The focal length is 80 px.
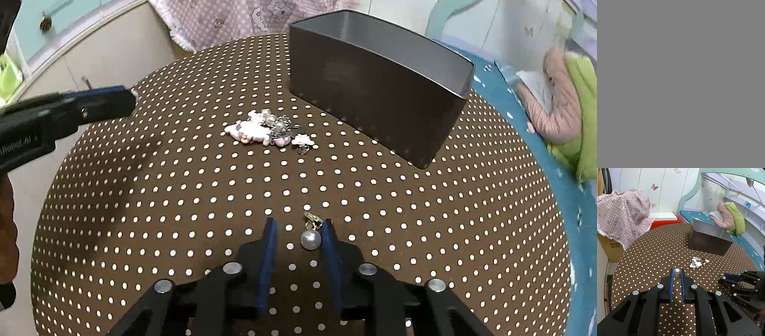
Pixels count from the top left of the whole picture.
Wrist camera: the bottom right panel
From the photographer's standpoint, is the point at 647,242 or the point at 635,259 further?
the point at 647,242

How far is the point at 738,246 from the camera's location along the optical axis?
0.355 m

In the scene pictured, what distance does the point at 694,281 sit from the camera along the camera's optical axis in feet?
0.587

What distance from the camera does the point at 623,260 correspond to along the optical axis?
0.171 m

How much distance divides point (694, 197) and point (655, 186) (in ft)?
2.569

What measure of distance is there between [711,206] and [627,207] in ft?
5.767

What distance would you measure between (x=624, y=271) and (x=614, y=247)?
83.3 cm

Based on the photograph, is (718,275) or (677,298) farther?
(718,275)

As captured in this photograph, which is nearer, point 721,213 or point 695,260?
point 695,260

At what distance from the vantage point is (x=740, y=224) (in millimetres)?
1038

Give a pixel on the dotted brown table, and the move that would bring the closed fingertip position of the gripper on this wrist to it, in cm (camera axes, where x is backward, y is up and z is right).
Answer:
(650, 252), offset (-8.5, 3.3, -7.9)

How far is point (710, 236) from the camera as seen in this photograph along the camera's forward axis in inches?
8.55

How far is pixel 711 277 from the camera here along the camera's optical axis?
0.636 ft

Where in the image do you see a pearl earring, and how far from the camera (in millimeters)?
(677, 271), 121 millimeters

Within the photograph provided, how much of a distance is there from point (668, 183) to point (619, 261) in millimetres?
1428

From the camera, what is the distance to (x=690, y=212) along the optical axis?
4.623ft

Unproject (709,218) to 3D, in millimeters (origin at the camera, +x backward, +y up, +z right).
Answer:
(-1426, 677, 590)

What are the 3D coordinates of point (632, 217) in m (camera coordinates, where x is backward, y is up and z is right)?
(-0.674, 0.365, -0.506)

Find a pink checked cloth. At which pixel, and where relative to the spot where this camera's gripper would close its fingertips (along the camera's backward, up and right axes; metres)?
(618, 211), offset (-0.315, 0.371, -0.509)

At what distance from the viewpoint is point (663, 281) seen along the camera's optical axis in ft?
0.275
